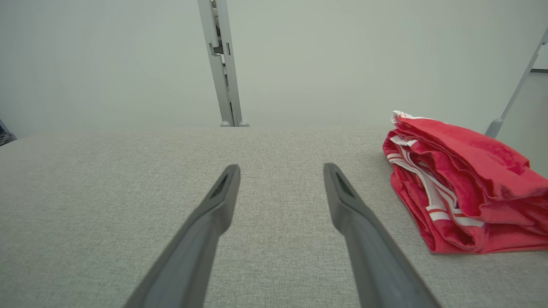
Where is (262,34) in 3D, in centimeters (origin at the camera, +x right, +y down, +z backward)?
(-3.1, -35.7, -63.0)

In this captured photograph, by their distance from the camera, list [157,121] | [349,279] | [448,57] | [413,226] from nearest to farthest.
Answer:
[349,279]
[413,226]
[448,57]
[157,121]

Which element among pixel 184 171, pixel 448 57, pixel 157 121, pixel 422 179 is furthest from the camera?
pixel 157 121

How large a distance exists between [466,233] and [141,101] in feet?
3.031

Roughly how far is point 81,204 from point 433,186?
44.4 cm

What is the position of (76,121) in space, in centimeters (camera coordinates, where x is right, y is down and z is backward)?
(-80.1, -13.2, -84.2)

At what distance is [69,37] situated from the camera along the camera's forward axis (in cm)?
66.5

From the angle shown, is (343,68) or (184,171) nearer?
(184,171)

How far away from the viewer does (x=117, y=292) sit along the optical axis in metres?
0.186

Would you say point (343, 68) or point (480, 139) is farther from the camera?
point (343, 68)

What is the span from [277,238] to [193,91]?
0.668 metres

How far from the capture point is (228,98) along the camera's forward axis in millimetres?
752

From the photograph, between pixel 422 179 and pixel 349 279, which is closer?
pixel 349 279

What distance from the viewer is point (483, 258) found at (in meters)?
0.200

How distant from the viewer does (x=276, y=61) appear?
670 millimetres

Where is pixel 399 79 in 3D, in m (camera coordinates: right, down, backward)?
(0.415, -0.241, -0.684)

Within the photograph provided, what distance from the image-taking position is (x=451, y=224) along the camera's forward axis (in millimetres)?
206

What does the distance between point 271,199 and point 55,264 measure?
0.239 m

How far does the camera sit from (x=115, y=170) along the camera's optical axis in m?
0.332

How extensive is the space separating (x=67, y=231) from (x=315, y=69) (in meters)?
0.684

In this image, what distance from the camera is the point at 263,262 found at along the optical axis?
0.204 metres

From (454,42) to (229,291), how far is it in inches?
33.94

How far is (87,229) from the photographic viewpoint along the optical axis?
240 millimetres
